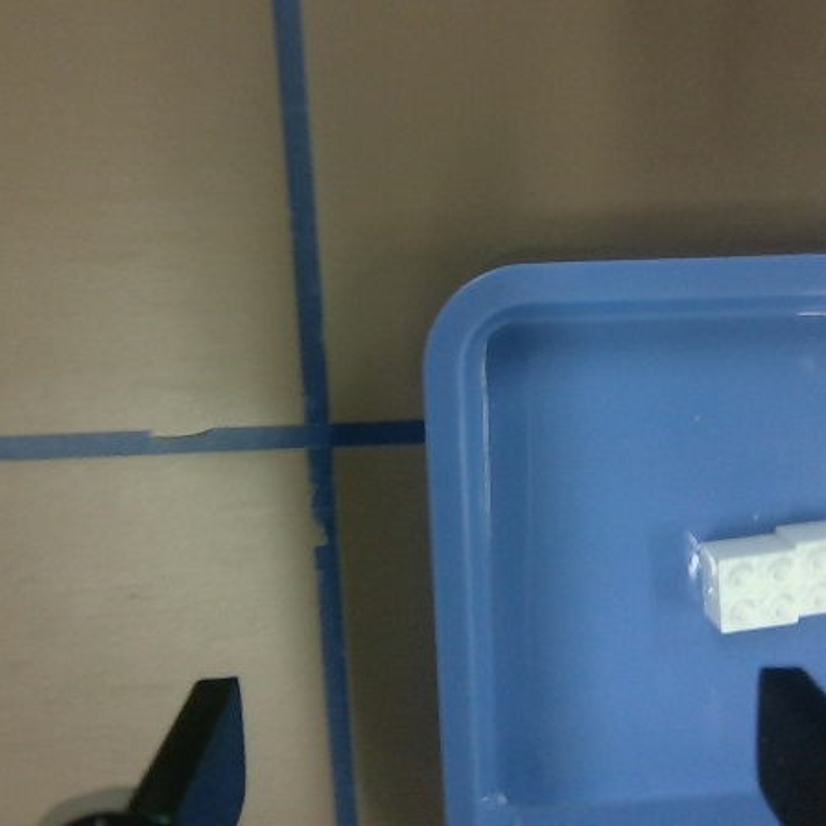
Looking at the image, is the tray at (629, 410) situated on the gripper's left or right? right
In the direction the gripper is pointing, how far off is the tray at (629, 410)? 7.3 inches
wrist view, fingers at the tray at (629, 410), up or down? up
